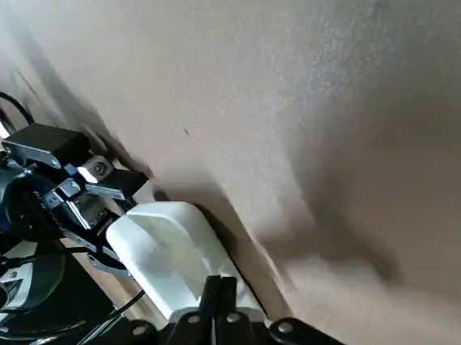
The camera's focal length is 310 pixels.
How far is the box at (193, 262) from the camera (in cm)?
16.9
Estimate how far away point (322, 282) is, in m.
0.138
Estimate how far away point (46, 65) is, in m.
0.206
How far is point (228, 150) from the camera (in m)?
0.127
